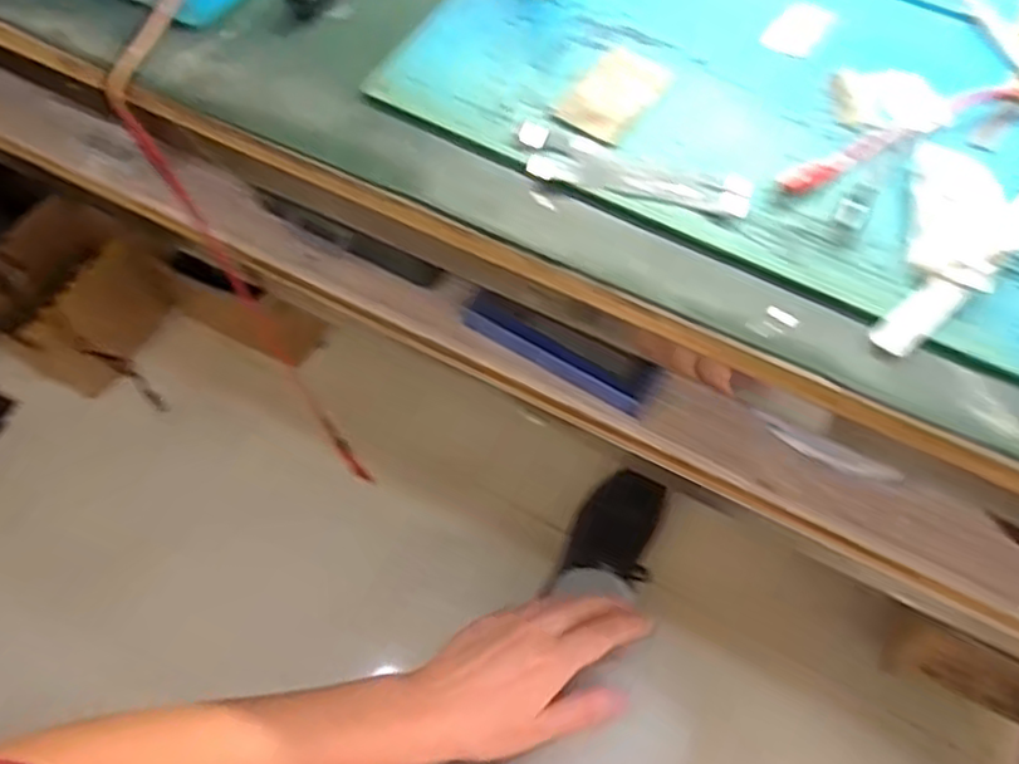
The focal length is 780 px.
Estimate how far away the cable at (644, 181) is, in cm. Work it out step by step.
Edges: (516, 140), (748, 211)
True size ≈ 11.5 cm
Apparent size = √((748 - 516)² + (211 - 140)²) = 243 px
Distance = focal length · true size / apparent size = 780 · 11.5 / 243 = 36.9 cm
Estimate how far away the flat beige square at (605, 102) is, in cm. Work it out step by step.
Edges: (647, 58), (577, 133)
True size ≈ 5.2 cm
Apparent size = √((647 - 577)² + (133 - 58)²) = 103 px
Distance = focal length · true size / apparent size = 780 · 5.2 / 103 = 39.4 cm
